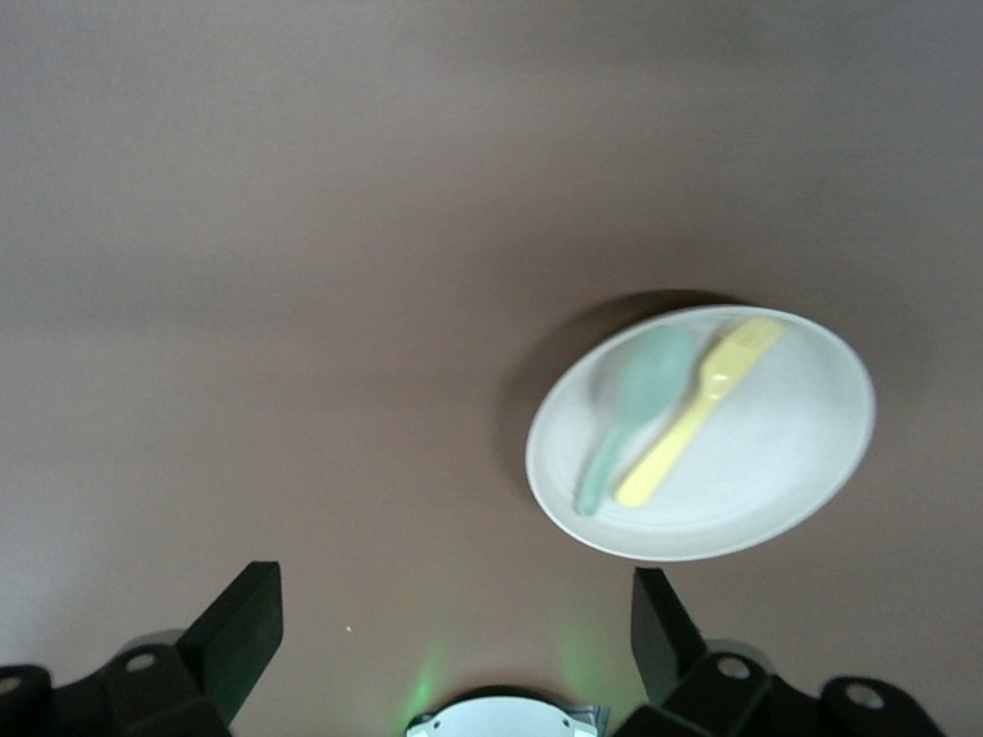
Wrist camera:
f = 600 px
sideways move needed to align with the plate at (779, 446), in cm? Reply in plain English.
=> Compared with the fingertips, the plate at (779, 446) sits off to the side by 19.0 cm to the right.
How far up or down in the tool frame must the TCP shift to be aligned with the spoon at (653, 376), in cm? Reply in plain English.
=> For the arm to point straight at the spoon at (653, 376), its up/down shift in the tool frame is 4.7 cm up.
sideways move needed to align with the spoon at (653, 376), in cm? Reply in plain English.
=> Compared with the fingertips, the spoon at (653, 376) sits off to the side by 9.6 cm to the right.
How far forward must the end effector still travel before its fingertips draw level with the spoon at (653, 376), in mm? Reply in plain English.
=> To be level with the spoon at (653, 376), the gripper must still advance 165 mm.
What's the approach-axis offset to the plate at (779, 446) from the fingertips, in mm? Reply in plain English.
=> For the fingertips to be even with the plate at (779, 446), the arm must advance 215 mm.
